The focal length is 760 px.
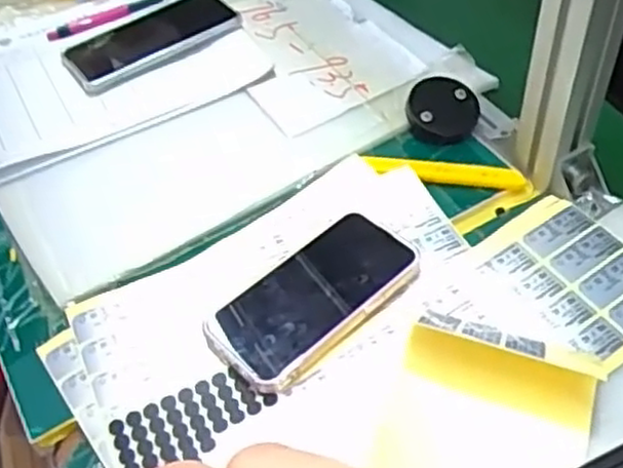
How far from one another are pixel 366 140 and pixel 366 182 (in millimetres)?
59

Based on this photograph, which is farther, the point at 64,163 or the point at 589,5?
the point at 64,163

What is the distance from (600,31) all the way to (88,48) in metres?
0.480

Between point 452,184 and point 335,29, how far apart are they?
0.751 feet

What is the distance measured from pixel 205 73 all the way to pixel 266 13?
113 mm

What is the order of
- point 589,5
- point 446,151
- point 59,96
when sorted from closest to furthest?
point 589,5 < point 446,151 < point 59,96

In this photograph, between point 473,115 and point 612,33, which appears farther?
point 473,115

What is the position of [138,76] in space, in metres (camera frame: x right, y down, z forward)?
(-0.158, -0.144, 0.689)

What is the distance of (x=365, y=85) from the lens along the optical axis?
25.90 inches

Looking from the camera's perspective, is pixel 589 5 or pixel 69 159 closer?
pixel 589 5

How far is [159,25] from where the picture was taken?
0.741 meters

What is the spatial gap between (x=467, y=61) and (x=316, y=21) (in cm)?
16.2

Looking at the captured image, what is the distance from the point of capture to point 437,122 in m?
0.615

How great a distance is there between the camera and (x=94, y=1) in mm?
793

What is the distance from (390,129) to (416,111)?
2.7 centimetres

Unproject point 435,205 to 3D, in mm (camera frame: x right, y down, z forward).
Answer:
(94, -21, 570)

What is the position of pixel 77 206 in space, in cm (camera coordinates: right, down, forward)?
(-19.6, -2.3, 63.7)

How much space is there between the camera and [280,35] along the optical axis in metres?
0.733

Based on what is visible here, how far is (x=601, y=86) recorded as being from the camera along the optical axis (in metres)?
0.521

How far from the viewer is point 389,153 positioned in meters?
0.615

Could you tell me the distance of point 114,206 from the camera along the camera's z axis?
642 mm

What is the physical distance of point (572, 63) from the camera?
0.509 m

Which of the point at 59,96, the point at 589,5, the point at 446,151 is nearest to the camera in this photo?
the point at 589,5
